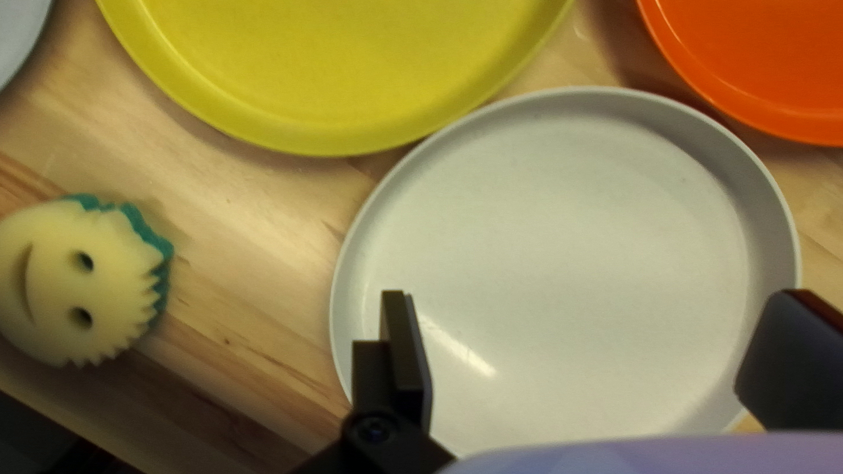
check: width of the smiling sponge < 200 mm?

Yes.

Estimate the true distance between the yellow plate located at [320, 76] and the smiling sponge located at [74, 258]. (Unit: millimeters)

I'd say 168 mm.

